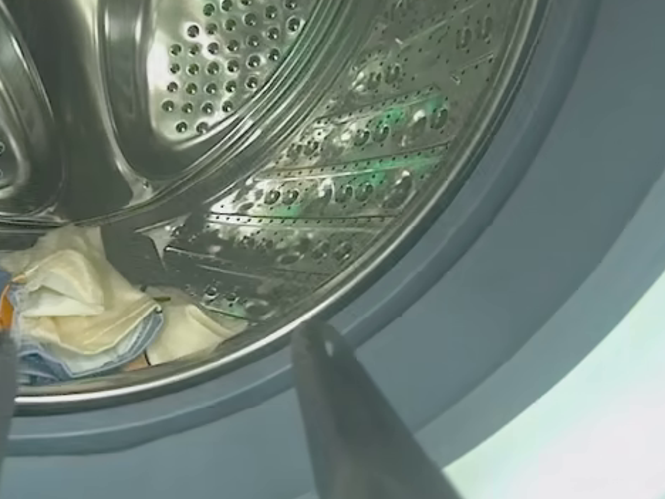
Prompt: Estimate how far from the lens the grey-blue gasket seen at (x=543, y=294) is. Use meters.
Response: 0.214 meters from the camera.

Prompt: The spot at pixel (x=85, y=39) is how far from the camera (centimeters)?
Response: Approximately 41.8 centimeters.

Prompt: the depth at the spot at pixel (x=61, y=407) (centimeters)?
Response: Around 25.0 centimeters.

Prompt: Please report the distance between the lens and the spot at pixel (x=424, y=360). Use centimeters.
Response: 23.4 centimeters, roughly.

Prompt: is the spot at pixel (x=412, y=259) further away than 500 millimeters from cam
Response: Nope

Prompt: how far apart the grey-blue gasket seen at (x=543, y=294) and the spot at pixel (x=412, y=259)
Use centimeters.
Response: 5.0 centimeters

